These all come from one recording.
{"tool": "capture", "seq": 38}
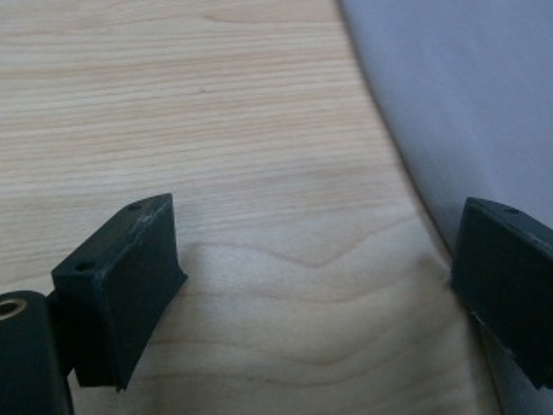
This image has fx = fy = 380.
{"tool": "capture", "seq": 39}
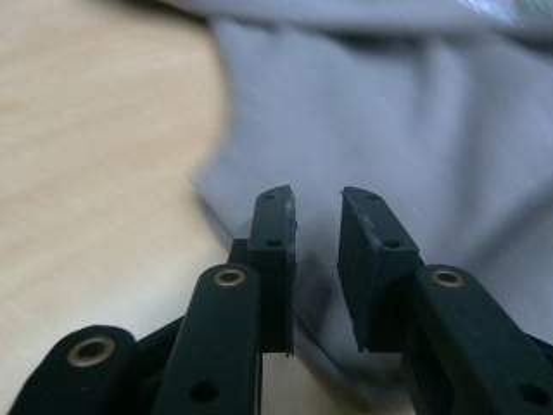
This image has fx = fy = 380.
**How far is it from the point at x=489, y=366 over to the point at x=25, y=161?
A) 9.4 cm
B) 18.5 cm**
B) 18.5 cm

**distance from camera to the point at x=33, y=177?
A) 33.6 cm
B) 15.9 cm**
B) 15.9 cm

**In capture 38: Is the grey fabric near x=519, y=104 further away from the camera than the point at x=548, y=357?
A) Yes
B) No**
A) Yes

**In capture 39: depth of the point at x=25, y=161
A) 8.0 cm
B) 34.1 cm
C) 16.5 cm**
C) 16.5 cm

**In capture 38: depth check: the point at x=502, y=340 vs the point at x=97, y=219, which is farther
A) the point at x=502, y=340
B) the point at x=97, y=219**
B) the point at x=97, y=219

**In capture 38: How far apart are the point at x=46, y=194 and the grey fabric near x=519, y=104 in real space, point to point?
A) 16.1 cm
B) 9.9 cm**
A) 16.1 cm

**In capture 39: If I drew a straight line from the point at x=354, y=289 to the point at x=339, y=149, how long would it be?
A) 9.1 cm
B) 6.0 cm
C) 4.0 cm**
A) 9.1 cm

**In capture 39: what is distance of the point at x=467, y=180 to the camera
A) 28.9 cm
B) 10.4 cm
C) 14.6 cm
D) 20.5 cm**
C) 14.6 cm

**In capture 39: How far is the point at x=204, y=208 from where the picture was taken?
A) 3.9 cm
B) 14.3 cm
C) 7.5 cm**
B) 14.3 cm

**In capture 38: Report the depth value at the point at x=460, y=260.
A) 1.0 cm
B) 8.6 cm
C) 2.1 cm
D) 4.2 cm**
B) 8.6 cm

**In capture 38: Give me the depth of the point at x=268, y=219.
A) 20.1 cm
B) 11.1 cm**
B) 11.1 cm

